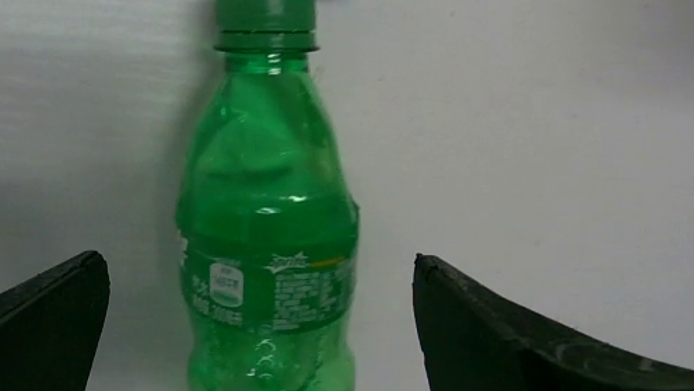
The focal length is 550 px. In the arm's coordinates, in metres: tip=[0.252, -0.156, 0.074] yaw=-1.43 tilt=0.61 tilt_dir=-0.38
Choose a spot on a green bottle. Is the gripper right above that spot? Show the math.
Green bottle: pixel (267, 269)
Going straight down, the gripper lands at: (247, 250)
Offset right in the image ≈ 0.005 m
Offset up in the image ≈ -0.006 m
Image right, in the arm's axes = (cos(yaw), sin(yaw)) = (cos(-1.43), sin(-1.43)) = (0.140, -0.990)
Image up, in the arm's axes = (-sin(yaw), cos(yaw)) = (0.990, 0.140)
Move = offset right * image right + offset up * image up = 0.005 * (0.140, -0.990) + (-0.006) * (0.990, 0.140) = (-0.005, -0.006) m
Goal = tip + move = (0.252, -0.156) + (-0.005, -0.006) = (0.247, -0.162) m
Length of the move = sqrt((-0.005)^2 + (-0.006)^2) = 0.008 m
Lined up (within 0.02 m)? 0.008 < 0.02, so yes
